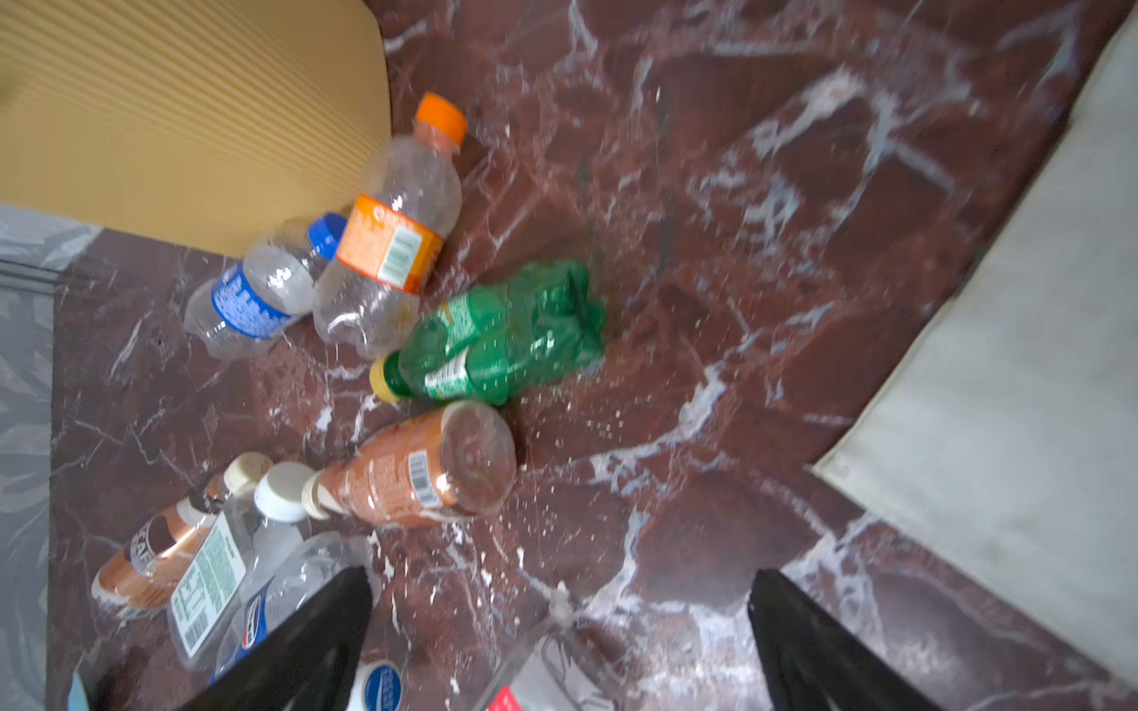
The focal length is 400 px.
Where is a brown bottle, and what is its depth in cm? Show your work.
Location: (432, 470)
Endpoints: (391, 426), (428, 523)
Size in the image = √((428 - 391)² + (523 - 426)²) = 104 px
Actual size ≈ 5.3 cm
Depth = focal length · actual size / size in the image = 400 · 5.3 / 104 = 20.4 cm
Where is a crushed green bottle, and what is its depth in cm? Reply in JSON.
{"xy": [515, 332], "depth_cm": 20.0}
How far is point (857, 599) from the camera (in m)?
0.17
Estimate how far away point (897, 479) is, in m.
0.17
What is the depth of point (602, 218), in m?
0.24
